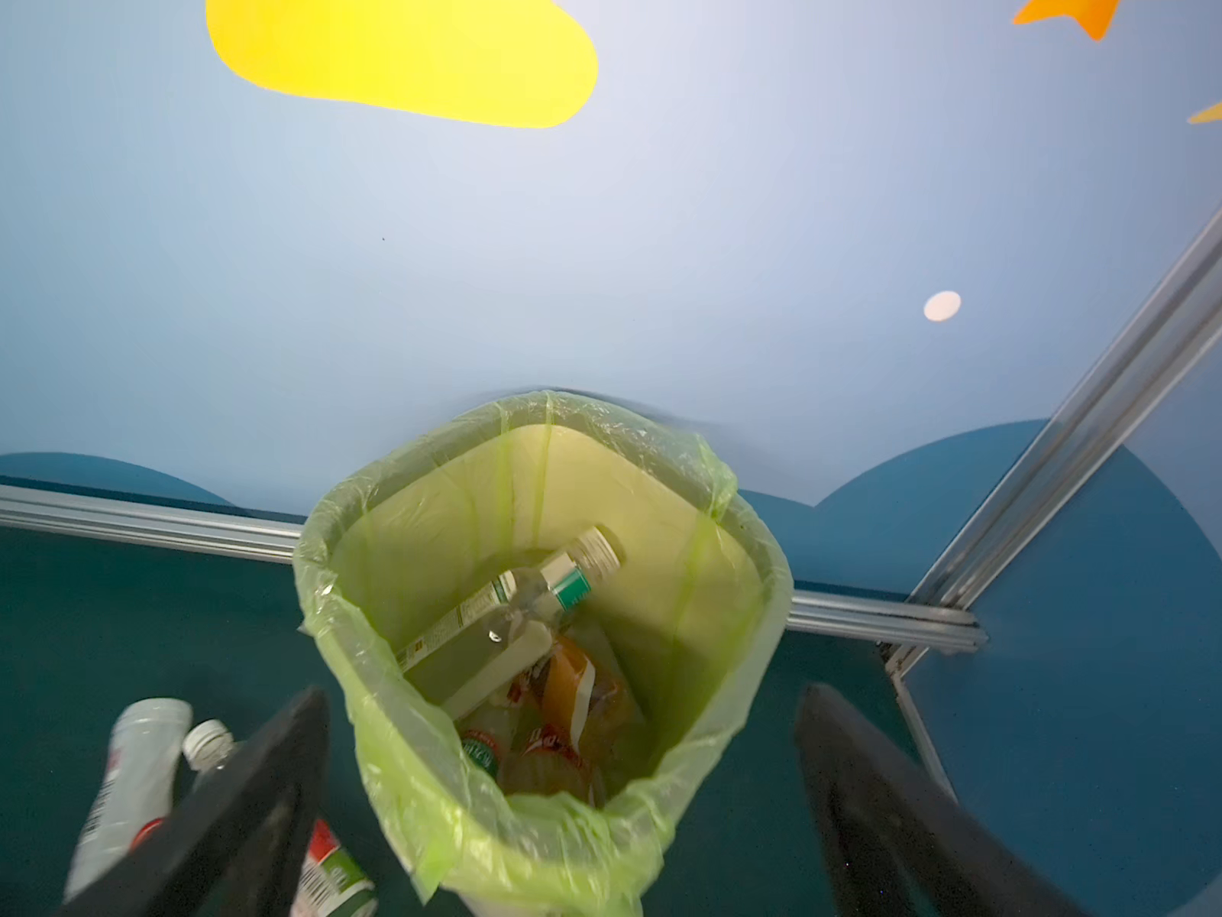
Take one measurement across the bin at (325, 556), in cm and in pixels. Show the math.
Physical span ≈ 25.3 cm
Edge pixels: (355, 738), (791, 575)
Apparent span = √((791 - 355)² + (738 - 575)²) = 465 px
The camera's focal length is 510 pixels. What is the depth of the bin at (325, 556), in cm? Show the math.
Distance from the camera = focal length × physical span / apparent span = 510 × 25.3 / 465 = 27.7 cm
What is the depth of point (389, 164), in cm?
37.5
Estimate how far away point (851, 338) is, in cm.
42.5
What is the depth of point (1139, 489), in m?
0.416
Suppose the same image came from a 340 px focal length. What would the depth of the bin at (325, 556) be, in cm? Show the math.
Distance from the camera = focal length × physical span / apparent span = 340 × 25.3 / 465 = 18.5 cm
